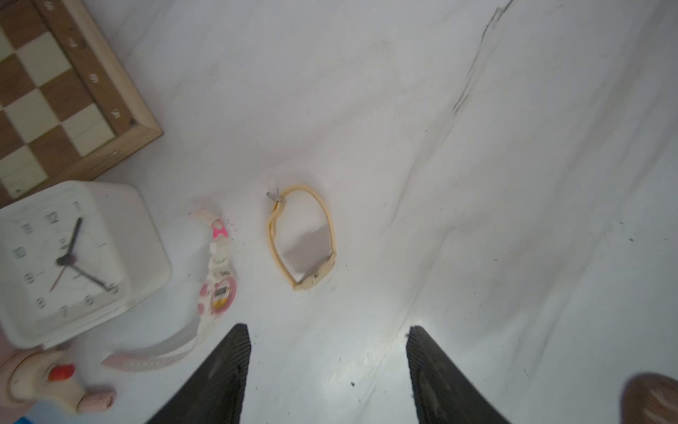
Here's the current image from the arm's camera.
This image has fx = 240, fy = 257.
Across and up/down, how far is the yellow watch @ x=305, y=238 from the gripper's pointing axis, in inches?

1.0 to the left; 0.9 down

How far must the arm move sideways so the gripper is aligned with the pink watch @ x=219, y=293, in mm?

87 to the left

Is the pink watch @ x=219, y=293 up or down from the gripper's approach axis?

down

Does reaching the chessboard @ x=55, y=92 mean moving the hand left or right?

left

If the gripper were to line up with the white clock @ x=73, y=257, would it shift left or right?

left

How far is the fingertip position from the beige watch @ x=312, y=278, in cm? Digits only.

9.7

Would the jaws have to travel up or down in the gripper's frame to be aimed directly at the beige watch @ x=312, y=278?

down

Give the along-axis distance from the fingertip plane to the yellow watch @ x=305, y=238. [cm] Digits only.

10.3

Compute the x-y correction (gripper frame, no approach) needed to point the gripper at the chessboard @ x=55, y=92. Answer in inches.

7.4 to the left; 3.2 up

